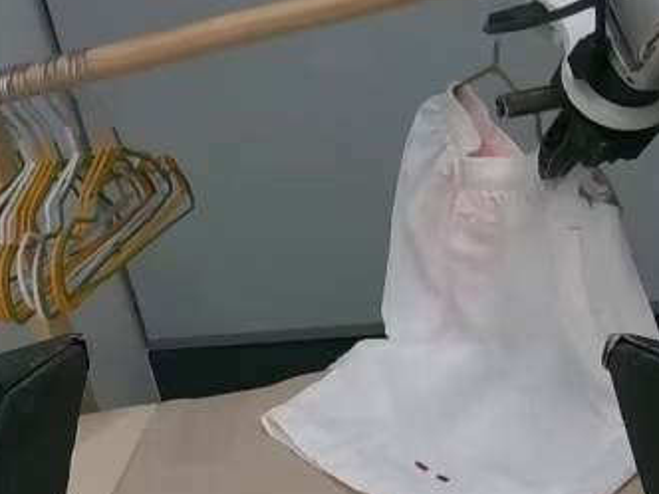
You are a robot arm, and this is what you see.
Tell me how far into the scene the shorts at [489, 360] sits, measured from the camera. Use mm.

approx. 621 millimeters

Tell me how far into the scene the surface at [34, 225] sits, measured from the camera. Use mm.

approx. 633 millimeters

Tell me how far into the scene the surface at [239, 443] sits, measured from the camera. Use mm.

approx. 608 millimeters

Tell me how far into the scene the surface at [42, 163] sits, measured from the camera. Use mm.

approx. 679 millimeters

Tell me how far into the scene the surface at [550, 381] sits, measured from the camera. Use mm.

approx. 581 millimeters

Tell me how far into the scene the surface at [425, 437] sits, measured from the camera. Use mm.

approx. 565 millimeters

